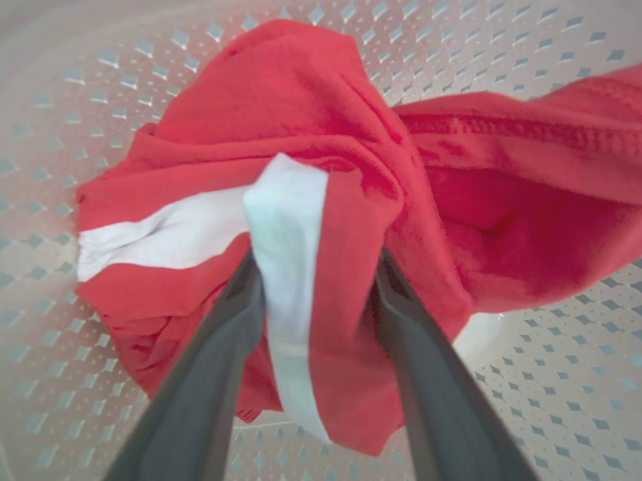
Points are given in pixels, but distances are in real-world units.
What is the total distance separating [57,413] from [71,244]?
0.07 m

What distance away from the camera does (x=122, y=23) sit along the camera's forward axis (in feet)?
0.31

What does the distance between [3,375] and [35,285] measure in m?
0.03

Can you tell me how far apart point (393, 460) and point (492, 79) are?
0.21 meters

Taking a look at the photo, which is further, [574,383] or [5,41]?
[574,383]

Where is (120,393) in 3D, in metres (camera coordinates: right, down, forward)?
(-0.093, 0.071, 0.152)

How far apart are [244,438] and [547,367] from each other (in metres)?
0.19

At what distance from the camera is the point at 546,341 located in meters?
0.21

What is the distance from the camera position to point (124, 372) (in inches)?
6.12

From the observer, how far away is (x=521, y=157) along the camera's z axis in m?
0.11

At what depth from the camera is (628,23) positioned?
114mm

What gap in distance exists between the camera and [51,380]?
0.12 metres

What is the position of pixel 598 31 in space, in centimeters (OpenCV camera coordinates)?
(11.2, -8.5, 12.1)

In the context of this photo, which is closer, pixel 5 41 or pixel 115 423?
pixel 5 41

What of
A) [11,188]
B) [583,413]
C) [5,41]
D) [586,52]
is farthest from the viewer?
[583,413]

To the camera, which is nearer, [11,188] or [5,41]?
[5,41]

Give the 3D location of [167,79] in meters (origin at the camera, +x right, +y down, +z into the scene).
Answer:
(-0.059, -0.062, 0.124)

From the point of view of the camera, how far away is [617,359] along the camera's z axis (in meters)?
0.17

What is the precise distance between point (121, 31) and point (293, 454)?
21.5 cm

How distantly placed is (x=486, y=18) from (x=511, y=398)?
0.668ft

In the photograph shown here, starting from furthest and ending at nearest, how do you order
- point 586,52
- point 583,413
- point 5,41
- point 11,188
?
point 583,413 > point 586,52 > point 11,188 > point 5,41

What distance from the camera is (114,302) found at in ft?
0.47

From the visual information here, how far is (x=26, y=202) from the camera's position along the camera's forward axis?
0.12m
